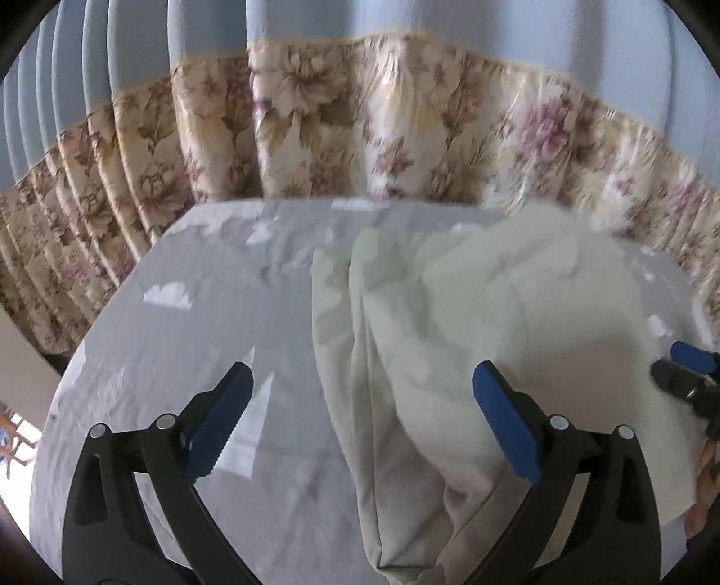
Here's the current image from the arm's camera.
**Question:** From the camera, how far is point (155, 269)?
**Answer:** 281 millimeters

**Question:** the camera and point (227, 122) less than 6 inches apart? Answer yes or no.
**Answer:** no

